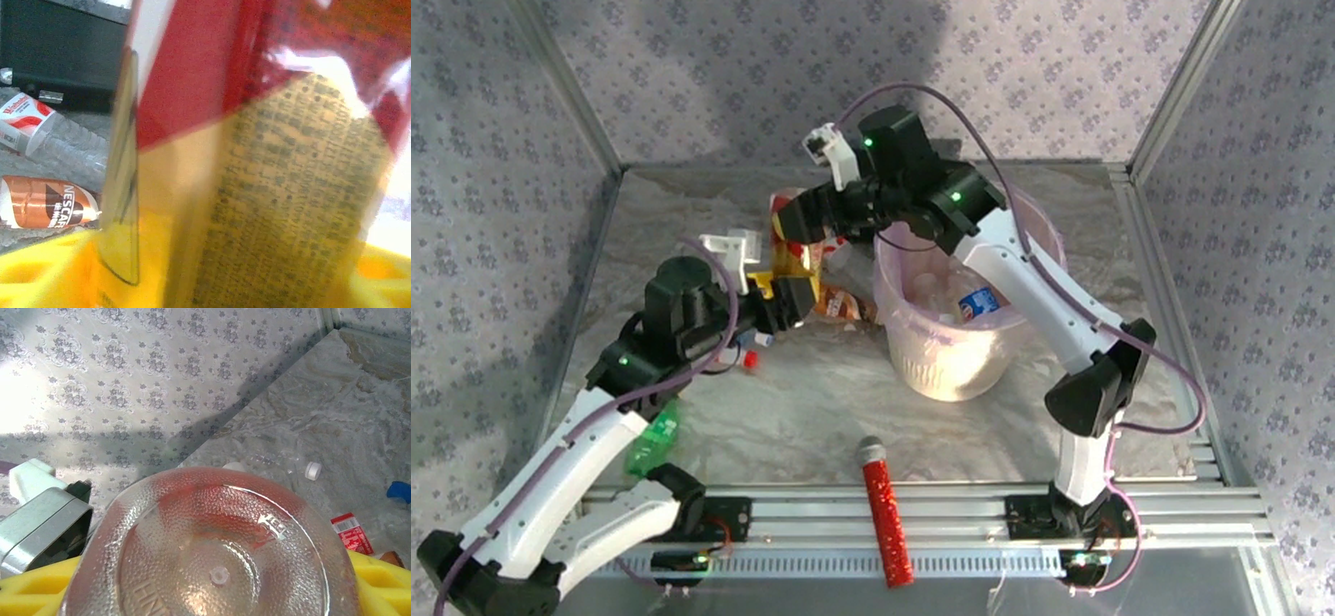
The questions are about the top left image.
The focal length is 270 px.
Depth-wise, along the approach, the black box near (62,50) lies in front of the fingers by 37.7 cm.
In the wrist camera image, the vertical offset of the black box near (62,50) from the gripper's pointing line is 1.6 cm up.
Seen from the wrist camera, the black box near (62,50) is offset from the fingertips by 20.9 cm to the left.
